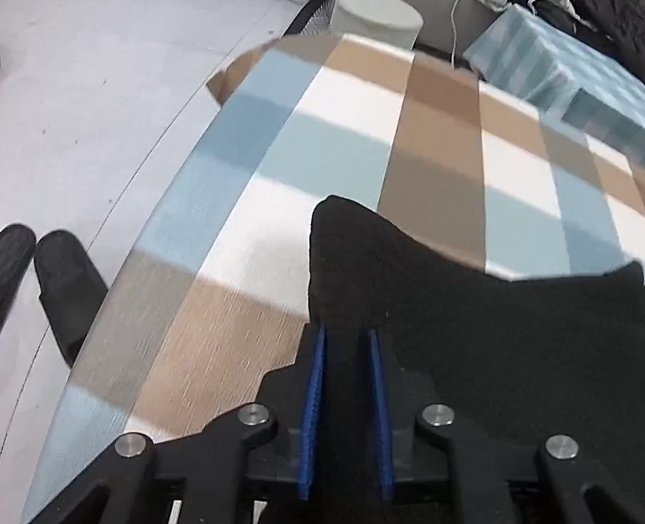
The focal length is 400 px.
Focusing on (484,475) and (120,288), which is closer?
(484,475)

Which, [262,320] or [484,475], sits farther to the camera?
[262,320]

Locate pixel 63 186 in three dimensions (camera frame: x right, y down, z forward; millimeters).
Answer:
(-644, -173, 837)

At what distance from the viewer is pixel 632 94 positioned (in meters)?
0.97

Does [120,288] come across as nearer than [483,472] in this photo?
No

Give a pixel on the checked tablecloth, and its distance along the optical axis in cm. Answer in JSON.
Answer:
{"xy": [426, 135], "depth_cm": 29.2}

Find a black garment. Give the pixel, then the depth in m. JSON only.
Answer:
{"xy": [557, 359], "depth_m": 0.193}

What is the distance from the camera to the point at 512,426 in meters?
0.17

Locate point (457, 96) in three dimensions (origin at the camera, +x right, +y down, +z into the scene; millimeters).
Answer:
(126, -155, 342)

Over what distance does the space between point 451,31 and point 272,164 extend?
1513mm

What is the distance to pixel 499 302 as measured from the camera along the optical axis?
206 millimetres

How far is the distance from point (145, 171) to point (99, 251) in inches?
9.81

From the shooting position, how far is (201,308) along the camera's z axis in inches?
7.03

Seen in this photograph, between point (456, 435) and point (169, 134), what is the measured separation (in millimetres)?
1096

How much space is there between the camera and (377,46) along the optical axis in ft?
1.19

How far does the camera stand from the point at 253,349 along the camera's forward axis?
0.17 meters

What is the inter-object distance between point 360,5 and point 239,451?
146.4 cm

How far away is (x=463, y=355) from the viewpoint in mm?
184

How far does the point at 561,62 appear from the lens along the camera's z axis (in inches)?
34.94
